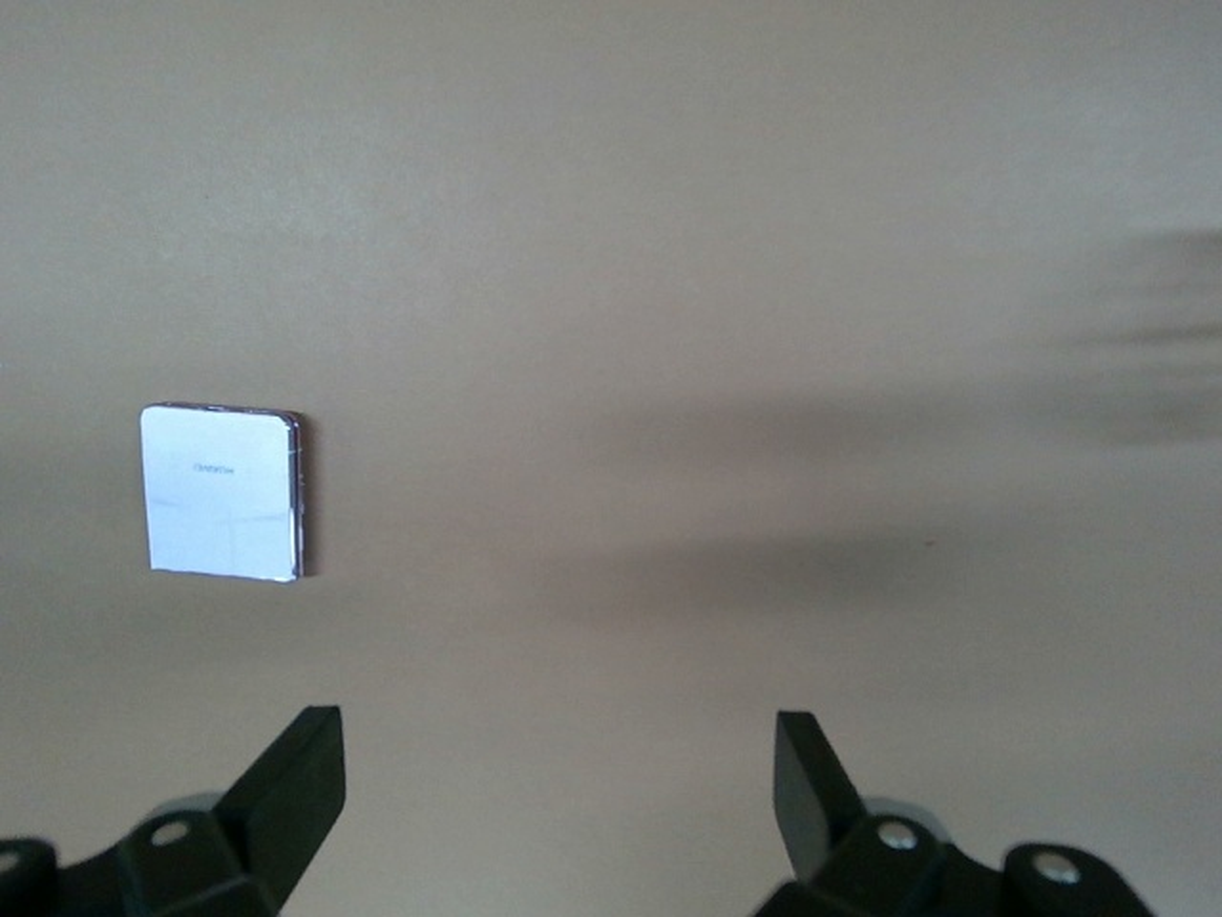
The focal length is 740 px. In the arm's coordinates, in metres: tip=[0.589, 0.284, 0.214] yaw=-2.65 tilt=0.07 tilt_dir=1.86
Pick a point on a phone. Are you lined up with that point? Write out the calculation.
Phone: at (224, 490)
Where the gripper would land: (596, 502)
Gap right in the picture ≈ -0.180 m
Gap up in the picture ≈ 0.013 m
Picture right, in the arm's axes = (cos(yaw), sin(yaw)) = (cos(-2.65), sin(-2.65)) = (-0.882, -0.472)
Picture up, in the arm's axes = (-sin(yaw), cos(yaw)) = (0.472, -0.882)
Move = gap right × picture right + gap up × picture up = -0.180 × (-0.882, -0.472) + 0.013 × (0.472, -0.882) = (0.165, 0.073) m
Target = tip + move = (0.589, 0.284) + (0.165, 0.073) = (0.754, 0.357) m
Distance to move = √(0.165² + 0.073²) = 0.180 m
Lined up (within 0.02 m)? 0.180 ≥ 0.02, so no
